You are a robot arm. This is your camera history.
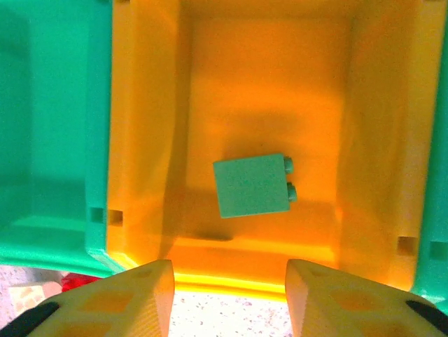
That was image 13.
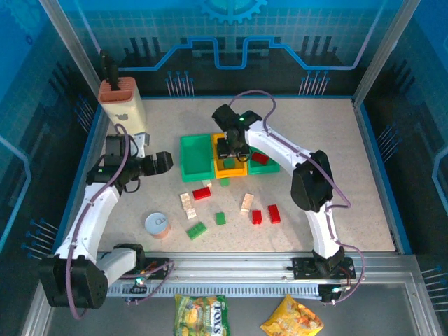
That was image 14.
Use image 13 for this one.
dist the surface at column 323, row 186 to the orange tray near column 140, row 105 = 128 millimetres
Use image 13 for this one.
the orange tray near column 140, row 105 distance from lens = 119 millimetres
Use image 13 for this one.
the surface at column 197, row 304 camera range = 222 millimetres
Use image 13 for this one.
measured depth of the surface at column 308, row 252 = 185 millimetres
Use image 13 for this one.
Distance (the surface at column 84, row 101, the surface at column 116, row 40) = 108 millimetres
